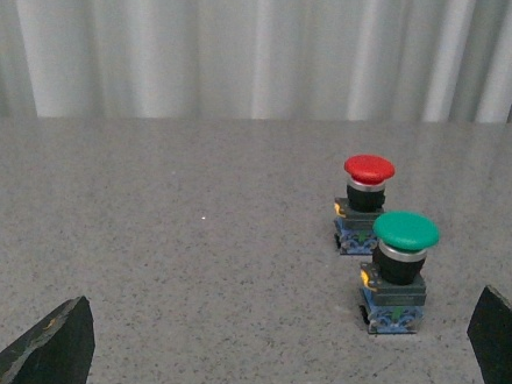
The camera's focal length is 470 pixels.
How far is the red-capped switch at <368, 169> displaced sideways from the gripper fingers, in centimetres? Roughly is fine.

9 to the right

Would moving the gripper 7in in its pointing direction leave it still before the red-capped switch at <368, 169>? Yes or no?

yes

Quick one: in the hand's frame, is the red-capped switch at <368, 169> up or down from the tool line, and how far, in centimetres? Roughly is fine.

8 down

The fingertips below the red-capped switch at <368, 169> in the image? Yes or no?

yes

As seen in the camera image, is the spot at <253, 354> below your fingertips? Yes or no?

yes

